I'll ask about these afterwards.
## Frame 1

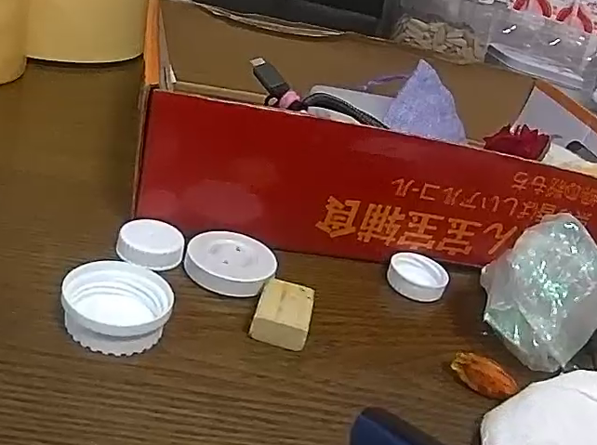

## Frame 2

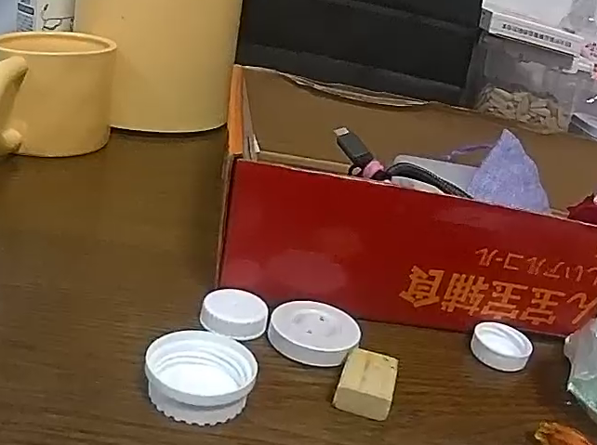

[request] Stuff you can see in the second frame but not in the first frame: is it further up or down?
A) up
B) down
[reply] A
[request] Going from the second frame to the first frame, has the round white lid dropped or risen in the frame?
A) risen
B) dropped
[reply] A
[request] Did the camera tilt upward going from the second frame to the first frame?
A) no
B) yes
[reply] A
